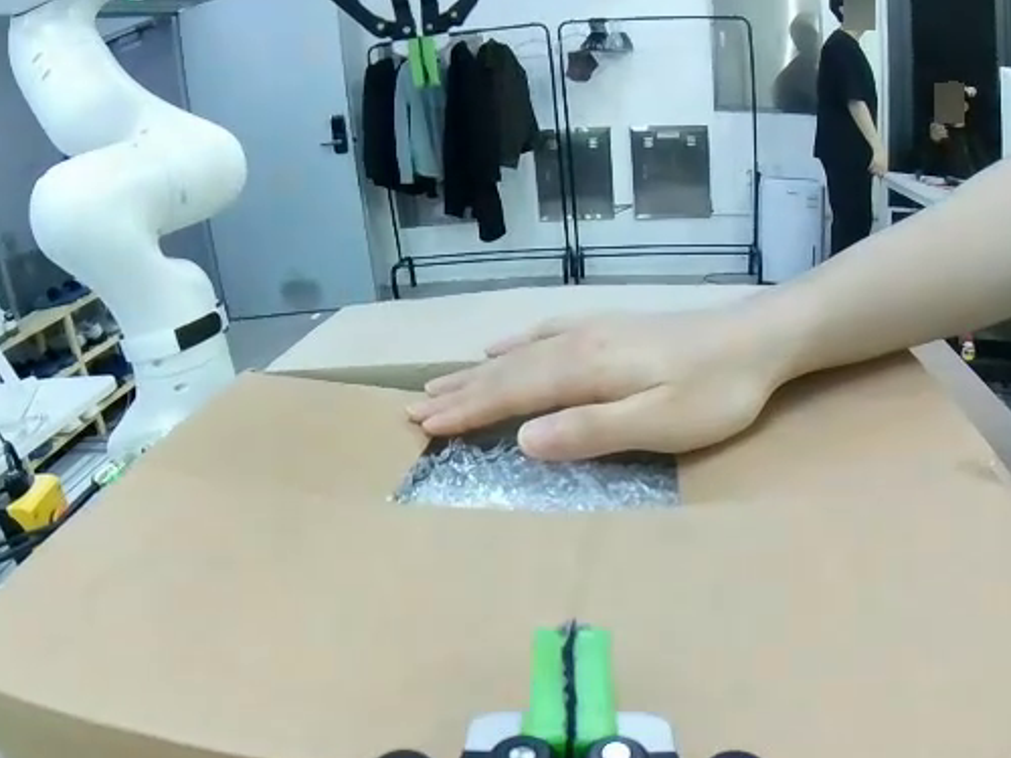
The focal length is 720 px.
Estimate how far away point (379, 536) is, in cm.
22.7
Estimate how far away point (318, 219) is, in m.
3.673
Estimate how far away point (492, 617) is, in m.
0.189
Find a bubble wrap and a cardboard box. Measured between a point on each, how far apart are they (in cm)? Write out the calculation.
Bubble wrap: at (455, 474), depth ≈ 28.4 cm
Cardboard box: at (856, 609), depth ≈ 17.7 cm
Offset in the image plane ≈ 12.1 cm
Depth offset = 28.4 - 17.7 = 10.7 cm
Straight-line distance = √(offset in the image plane² + depth offset²) = √(12.1² + 10.7²) = 16.2 cm
